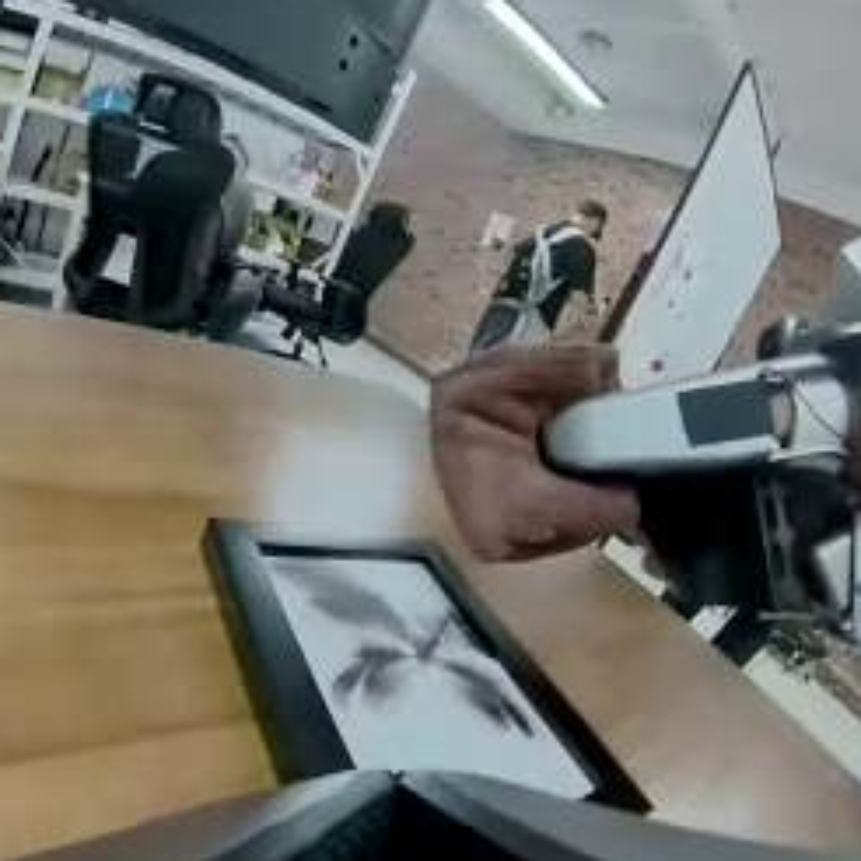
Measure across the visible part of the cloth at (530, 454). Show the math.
Actual size ~ 8.0 cm
Opposite edges: (512, 343), (546, 554)
Apparent size = sqrt((546 - 512)**2 + (554 - 343)**2) = 214 px
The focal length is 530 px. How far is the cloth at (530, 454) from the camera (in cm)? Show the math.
Depth = focal length * actual size / apparent size = 530 * 8.0 / 214 = 19.8 cm
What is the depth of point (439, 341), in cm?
451.1
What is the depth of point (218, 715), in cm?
13.9
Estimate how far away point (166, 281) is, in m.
1.650
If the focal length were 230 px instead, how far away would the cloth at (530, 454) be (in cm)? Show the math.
Depth = focal length * actual size / apparent size = 230 * 8.0 / 214 = 8.6 cm
